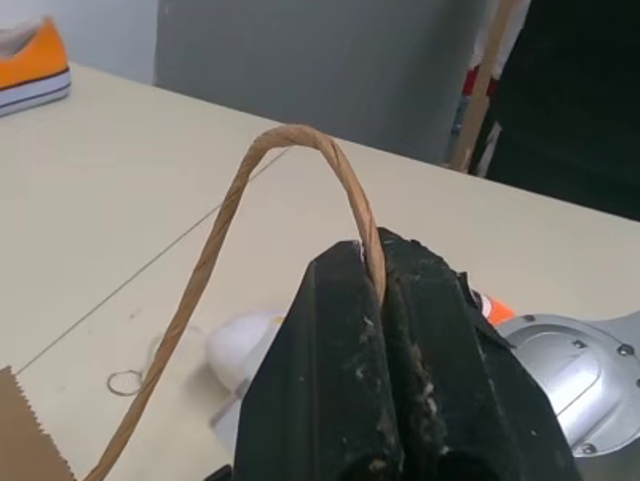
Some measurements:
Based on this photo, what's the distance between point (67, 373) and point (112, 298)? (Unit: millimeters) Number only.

70

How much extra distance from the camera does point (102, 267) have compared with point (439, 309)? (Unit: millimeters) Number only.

347

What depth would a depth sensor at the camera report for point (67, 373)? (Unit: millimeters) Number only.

333

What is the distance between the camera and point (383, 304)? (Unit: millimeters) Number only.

77

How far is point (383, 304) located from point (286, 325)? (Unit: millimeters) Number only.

12

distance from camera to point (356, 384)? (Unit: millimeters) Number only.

62

